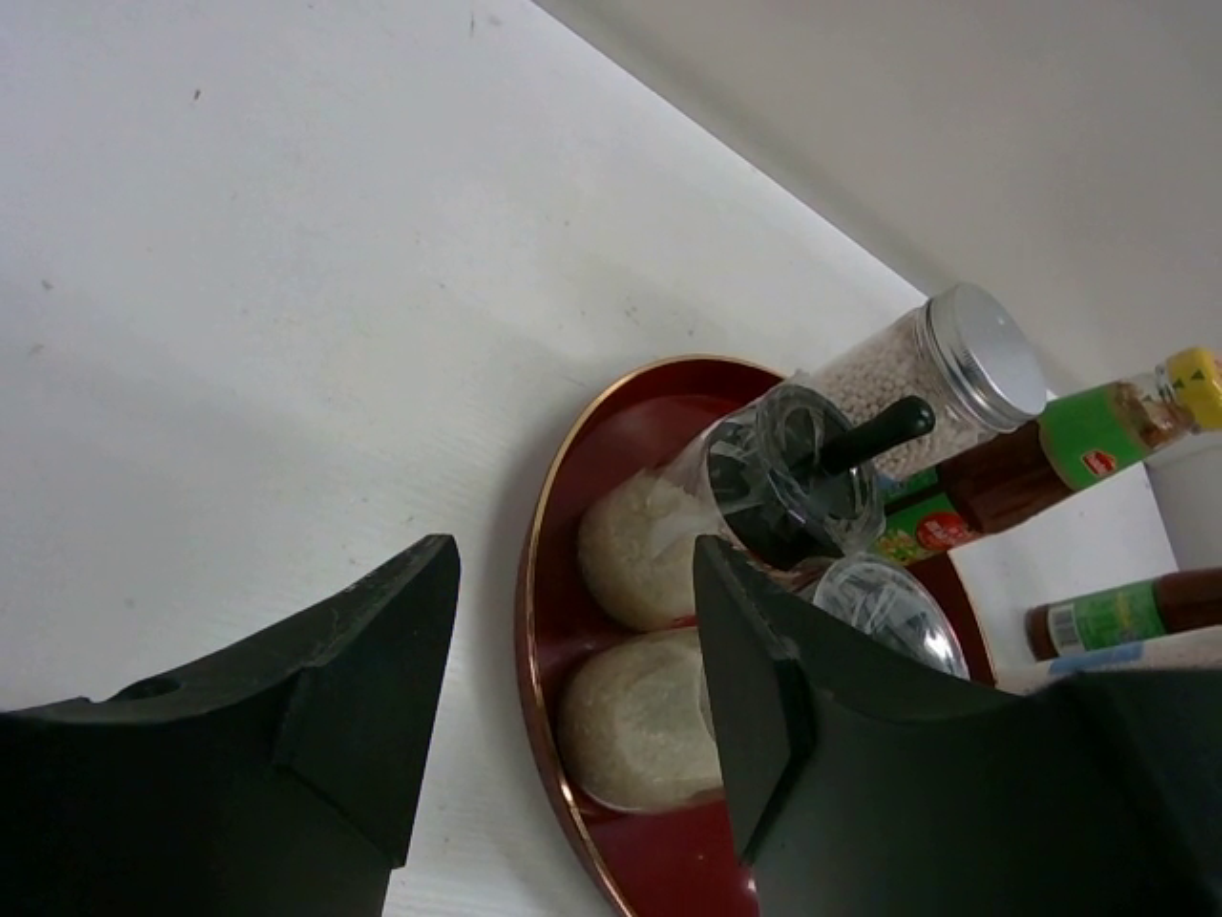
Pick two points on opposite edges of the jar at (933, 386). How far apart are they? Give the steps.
True size ≈ 5.4 cm
Endpoints: (894, 323), (969, 445)
Size in pixels = √((969 − 894)² + (445 − 323)²) = 143 px
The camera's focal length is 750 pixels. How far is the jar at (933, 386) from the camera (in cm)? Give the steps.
Depth = focal length × true size ÷ size in pixels = 750 × 5.4 ÷ 143 = 28.3 cm
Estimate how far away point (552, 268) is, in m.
0.382
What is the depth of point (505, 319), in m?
0.349
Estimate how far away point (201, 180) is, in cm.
28.8
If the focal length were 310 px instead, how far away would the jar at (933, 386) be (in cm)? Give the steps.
Depth = focal length × true size ÷ size in pixels = 310 × 5.4 ÷ 143 = 11.7 cm
